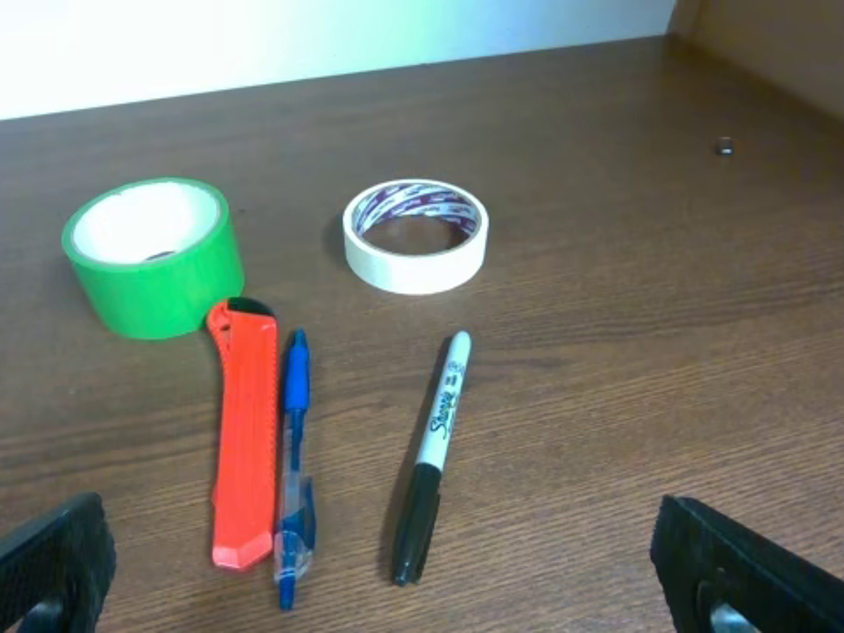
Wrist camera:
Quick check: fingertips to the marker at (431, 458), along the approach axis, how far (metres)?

approx. 0.129 metres

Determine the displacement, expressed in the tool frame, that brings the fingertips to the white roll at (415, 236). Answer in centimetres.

right by 1.7 centimetres; down by 4.1 centimetres; forward by 30.1 centimetres

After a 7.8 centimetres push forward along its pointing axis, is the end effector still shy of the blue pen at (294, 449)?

yes

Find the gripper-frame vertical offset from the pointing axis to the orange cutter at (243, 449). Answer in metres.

down by 0.090 metres

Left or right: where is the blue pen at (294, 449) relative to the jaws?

left

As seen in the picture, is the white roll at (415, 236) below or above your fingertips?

above

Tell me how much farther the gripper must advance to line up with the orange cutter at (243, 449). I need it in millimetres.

approx. 135 millimetres

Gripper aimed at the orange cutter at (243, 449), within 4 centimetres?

no

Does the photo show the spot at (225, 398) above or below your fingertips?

above

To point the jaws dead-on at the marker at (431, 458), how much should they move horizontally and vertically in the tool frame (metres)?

right by 0.019 metres; down by 0.089 metres

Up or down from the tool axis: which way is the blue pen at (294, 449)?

down

